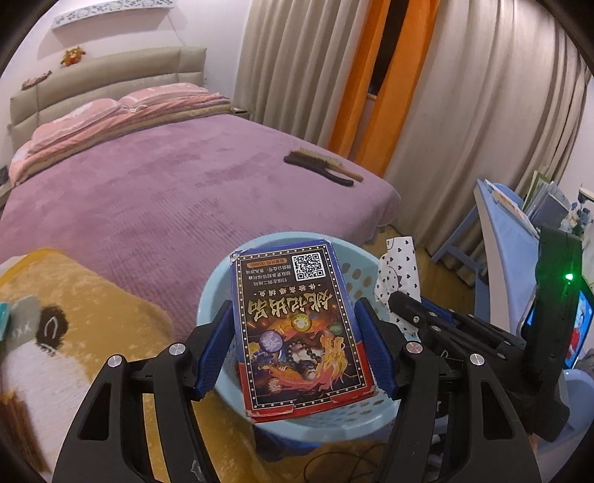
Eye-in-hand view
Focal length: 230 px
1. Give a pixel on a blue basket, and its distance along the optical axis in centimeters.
(219, 294), 23 cm
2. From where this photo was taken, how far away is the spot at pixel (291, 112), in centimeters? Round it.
180 cm
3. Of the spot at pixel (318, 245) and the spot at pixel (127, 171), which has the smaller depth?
The spot at pixel (318, 245)
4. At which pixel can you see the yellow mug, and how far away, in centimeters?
No yellow mug visible
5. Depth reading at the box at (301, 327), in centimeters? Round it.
10 cm
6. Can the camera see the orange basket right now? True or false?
False
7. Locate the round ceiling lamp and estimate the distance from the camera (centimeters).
Not visible
